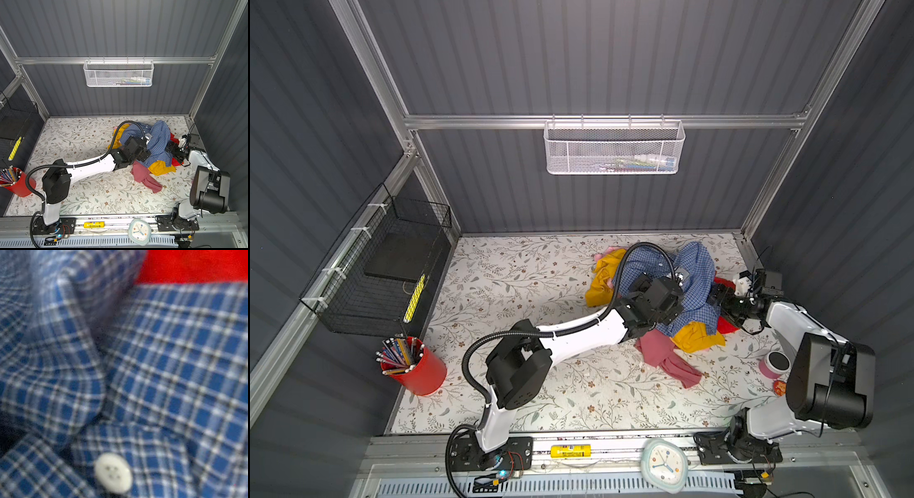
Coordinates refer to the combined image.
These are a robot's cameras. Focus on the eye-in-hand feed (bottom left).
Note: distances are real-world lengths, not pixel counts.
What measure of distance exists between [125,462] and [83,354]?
32 mm

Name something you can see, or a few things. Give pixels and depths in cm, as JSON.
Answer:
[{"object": "cloth", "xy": [46, 389], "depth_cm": 8.6}]

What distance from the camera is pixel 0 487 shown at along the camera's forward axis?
0.257ft

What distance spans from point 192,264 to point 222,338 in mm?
36

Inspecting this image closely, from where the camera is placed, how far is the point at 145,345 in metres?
0.085

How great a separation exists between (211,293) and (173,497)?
5.2 cm

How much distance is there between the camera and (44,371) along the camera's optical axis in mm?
91

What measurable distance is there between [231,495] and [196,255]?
0.070 metres

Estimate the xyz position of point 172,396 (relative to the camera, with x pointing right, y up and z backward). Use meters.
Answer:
(0.012, -0.006, -0.078)

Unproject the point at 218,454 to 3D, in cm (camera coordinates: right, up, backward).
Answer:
(2.3, -1.9, -7.4)

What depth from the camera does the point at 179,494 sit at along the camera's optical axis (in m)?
0.078

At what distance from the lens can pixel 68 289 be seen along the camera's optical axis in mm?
79

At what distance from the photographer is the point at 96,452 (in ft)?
0.286

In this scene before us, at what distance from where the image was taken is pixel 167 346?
81 millimetres

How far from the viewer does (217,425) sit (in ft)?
0.240
